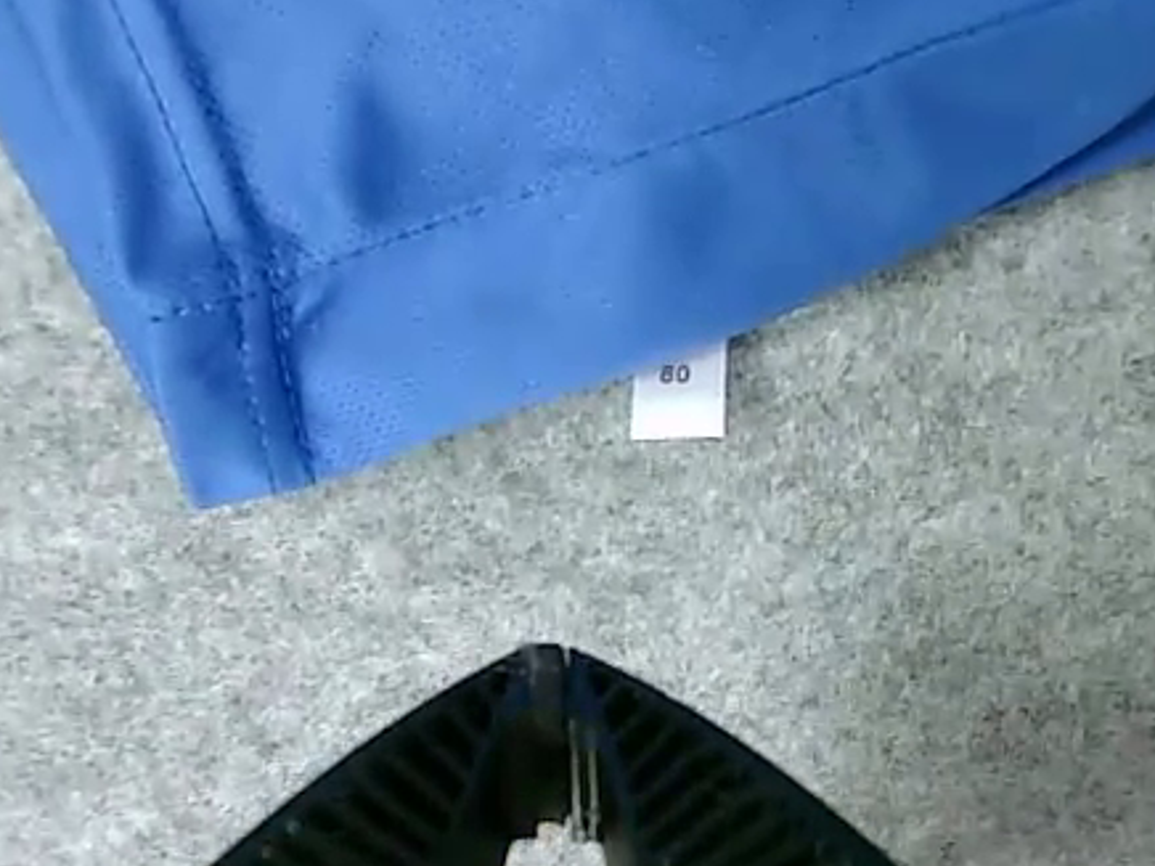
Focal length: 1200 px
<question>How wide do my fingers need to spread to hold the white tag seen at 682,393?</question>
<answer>About 1.4 centimetres, judging by the image.</answer>
